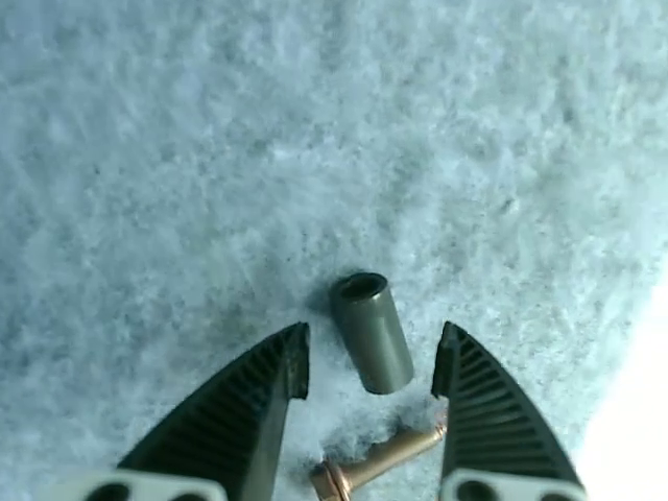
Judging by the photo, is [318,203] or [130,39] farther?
[318,203]

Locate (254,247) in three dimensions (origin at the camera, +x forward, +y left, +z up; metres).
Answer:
(0.134, 0.026, 0.001)

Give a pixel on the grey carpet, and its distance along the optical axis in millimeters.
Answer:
[157, 157], 119 millimeters

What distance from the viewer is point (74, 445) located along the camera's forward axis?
136mm

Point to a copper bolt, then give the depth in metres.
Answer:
(378, 461), 0.161 metres

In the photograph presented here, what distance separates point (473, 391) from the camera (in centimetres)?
10.1

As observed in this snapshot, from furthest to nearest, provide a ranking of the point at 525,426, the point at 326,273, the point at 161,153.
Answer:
the point at 326,273 > the point at 161,153 > the point at 525,426

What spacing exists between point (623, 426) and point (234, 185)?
0.657 ft

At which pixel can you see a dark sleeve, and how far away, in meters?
[372,332], 0.138 meters

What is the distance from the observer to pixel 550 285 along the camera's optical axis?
172mm

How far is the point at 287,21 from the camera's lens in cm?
11.8

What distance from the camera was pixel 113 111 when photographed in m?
0.11

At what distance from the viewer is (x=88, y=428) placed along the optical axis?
13.6 centimetres

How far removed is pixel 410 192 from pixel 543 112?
0.05 meters

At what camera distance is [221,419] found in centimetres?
9.1

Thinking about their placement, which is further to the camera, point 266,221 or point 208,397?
point 266,221

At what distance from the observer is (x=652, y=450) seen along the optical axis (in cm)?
22.4

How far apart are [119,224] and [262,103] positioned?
0.158 feet

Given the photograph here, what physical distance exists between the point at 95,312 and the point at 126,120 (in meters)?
0.05

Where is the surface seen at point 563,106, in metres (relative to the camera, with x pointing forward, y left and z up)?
(0.150, -0.069, 0.046)
